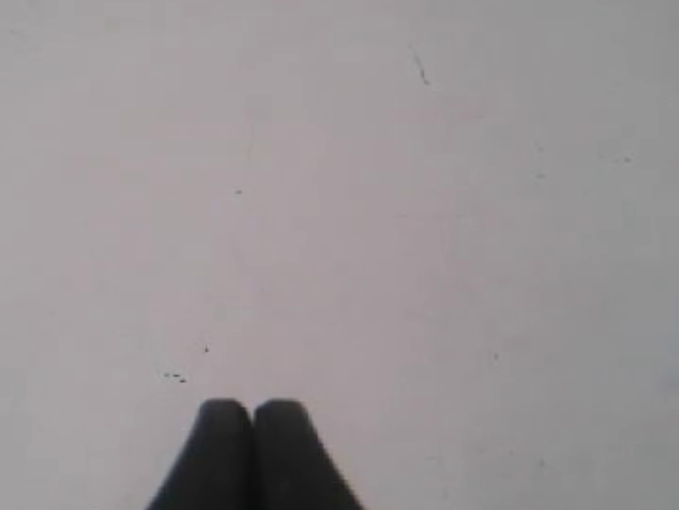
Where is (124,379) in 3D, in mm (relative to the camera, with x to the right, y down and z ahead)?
(-75, 44, 323)

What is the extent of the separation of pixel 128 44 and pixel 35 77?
0.182 feet

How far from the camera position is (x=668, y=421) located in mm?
296

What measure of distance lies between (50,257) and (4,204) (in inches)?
1.98

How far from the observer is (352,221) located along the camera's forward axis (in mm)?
380

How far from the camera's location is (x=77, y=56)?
0.509 meters

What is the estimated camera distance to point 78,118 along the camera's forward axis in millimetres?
459

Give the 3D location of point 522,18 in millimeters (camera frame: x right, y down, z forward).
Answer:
(95, -124, 501)

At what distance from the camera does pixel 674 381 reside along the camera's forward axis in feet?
1.010

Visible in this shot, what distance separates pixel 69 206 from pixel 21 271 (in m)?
0.043

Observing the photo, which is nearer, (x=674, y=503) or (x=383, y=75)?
(x=674, y=503)

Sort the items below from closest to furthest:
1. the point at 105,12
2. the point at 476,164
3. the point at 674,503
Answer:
1. the point at 674,503
2. the point at 476,164
3. the point at 105,12

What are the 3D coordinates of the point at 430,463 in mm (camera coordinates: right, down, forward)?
(27, 62, 289)

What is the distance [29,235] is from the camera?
0.390m

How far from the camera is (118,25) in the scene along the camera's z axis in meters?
0.534

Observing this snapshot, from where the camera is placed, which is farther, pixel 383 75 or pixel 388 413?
pixel 383 75

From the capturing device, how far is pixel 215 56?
49.6cm

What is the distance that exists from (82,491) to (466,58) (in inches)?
11.45

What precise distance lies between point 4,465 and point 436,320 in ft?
0.504

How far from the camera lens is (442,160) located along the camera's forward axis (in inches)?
16.06

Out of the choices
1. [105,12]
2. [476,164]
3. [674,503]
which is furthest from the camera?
[105,12]

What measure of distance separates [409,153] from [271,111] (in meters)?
0.076

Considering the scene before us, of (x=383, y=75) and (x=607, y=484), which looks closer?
(x=607, y=484)
